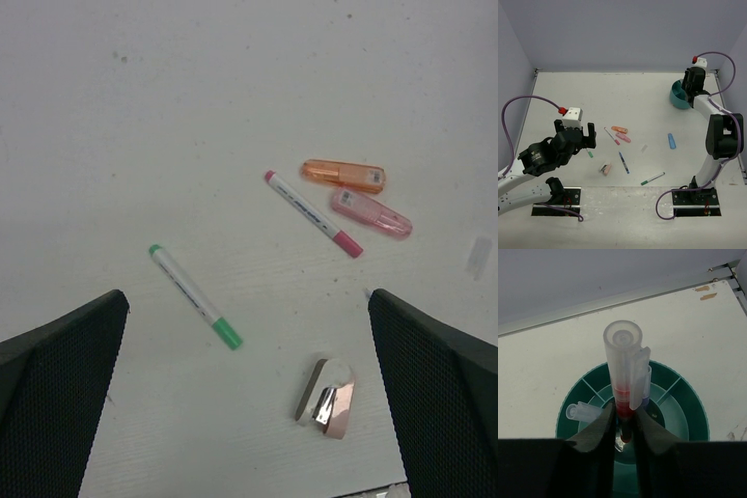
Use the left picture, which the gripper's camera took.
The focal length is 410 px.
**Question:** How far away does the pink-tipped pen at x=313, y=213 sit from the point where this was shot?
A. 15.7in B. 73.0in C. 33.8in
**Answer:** A. 15.7in

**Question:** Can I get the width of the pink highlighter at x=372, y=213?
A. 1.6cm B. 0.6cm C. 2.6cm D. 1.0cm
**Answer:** C. 2.6cm

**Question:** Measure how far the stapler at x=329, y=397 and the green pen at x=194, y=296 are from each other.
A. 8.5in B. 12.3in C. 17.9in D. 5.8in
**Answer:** D. 5.8in

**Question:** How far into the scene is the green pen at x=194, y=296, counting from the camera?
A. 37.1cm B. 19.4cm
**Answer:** A. 37.1cm

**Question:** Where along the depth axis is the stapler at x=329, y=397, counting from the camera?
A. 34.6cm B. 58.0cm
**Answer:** A. 34.6cm

